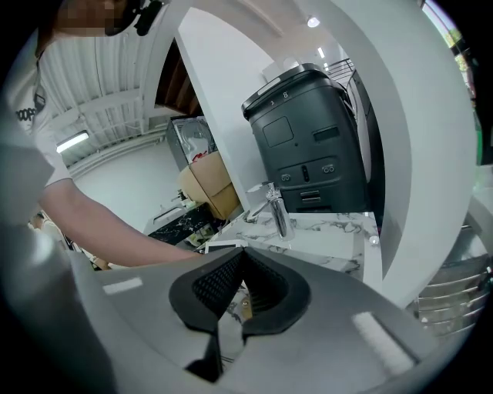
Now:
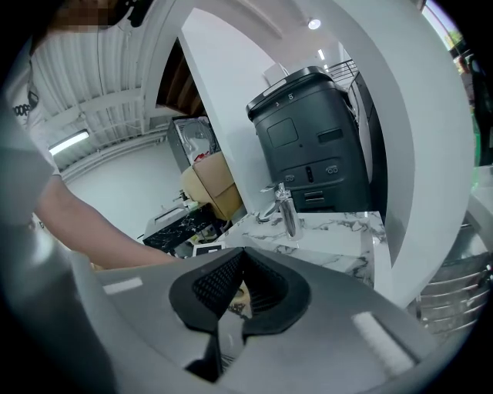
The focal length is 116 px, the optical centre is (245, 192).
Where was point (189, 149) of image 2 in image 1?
[187, 149]
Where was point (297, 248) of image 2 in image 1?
[289, 248]
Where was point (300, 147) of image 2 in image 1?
[295, 146]
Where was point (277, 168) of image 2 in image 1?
[273, 167]
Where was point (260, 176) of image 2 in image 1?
[257, 175]
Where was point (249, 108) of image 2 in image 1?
[244, 108]
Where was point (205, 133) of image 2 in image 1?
[203, 132]
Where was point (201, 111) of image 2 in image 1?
[199, 110]
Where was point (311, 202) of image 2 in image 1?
[308, 202]
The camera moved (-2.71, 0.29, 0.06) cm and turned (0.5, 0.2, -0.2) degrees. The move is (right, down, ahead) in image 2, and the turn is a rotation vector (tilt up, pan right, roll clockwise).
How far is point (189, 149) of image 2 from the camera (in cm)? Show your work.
Match in image 1: (187, 149)
Lens distortion: too large to triangulate
Estimated depth ≈ 144.2 cm
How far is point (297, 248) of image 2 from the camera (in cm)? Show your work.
Match in image 1: (289, 248)
Lens distortion: too large to triangulate
Estimated depth ≈ 27.4 cm
